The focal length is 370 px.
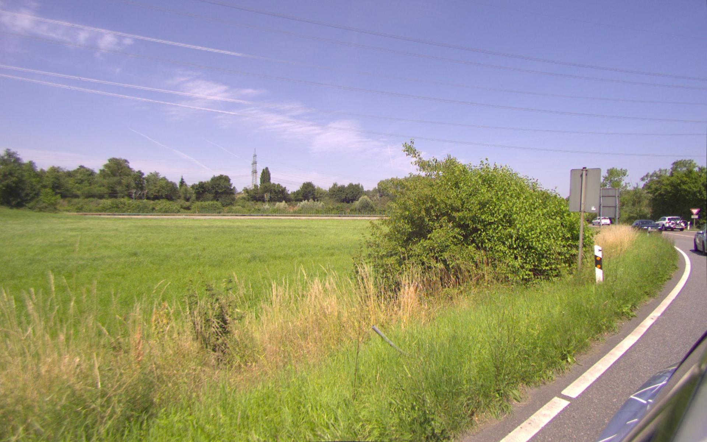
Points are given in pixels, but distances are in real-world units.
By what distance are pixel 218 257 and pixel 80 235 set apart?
812 inches

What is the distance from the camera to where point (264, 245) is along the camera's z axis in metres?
28.4

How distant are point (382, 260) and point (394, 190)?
2443mm

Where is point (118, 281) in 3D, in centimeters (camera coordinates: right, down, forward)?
(-882, 239, 1396)

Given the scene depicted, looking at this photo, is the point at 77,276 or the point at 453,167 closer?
the point at 453,167

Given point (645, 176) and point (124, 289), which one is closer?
point (124, 289)

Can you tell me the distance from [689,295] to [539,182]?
5.19m

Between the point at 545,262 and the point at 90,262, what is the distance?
62.4 ft

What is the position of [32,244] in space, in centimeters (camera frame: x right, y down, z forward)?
(-2147, 177, 2482)

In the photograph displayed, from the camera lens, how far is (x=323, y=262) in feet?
65.4

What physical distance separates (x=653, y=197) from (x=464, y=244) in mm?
62722

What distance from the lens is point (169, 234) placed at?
36.3 m

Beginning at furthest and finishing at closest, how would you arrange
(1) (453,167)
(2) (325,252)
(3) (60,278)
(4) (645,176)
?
(4) (645,176) → (2) (325,252) → (3) (60,278) → (1) (453,167)

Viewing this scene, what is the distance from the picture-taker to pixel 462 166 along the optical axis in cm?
1050

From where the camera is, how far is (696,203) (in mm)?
45558

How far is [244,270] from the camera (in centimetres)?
1731

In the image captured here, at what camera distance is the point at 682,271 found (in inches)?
436

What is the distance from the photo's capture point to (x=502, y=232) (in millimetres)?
8922

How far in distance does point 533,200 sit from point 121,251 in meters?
22.1

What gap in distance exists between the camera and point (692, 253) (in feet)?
56.5

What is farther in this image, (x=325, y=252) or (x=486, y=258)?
(x=325, y=252)

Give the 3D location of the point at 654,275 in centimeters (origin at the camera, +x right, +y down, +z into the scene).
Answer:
(712, 132, 853)

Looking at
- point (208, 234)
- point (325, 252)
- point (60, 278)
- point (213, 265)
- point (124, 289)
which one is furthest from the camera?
point (208, 234)
